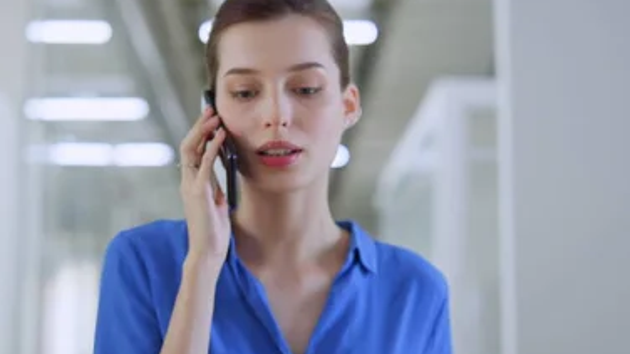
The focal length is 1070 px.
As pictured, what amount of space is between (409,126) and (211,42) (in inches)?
228

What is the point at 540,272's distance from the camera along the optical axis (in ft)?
9.07

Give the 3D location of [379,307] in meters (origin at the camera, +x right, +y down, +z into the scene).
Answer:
(0.08, 0.15, 1.26)

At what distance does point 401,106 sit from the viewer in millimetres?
8526

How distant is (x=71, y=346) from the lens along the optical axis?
15.7 feet

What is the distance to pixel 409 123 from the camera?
730 cm

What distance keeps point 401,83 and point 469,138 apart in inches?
130

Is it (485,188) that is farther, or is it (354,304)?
(485,188)

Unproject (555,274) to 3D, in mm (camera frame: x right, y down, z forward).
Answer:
(617, 249, 2768)

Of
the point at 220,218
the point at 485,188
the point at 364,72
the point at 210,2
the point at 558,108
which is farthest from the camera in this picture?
the point at 364,72

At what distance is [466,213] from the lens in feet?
16.4

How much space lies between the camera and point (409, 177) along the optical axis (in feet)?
21.9

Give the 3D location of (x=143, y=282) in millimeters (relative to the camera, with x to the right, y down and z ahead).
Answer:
(-197, 121, 1216)

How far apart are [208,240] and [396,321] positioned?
0.26m

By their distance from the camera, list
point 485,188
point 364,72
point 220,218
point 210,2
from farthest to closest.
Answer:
point 364,72
point 210,2
point 485,188
point 220,218

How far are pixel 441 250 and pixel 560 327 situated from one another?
234 centimetres

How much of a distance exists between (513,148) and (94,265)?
304 centimetres

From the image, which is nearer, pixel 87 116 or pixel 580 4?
pixel 580 4

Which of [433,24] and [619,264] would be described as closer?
[619,264]

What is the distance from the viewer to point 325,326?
3.99 feet

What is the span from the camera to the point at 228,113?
4.03ft

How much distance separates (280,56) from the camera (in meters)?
1.23

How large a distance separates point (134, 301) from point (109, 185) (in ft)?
17.3
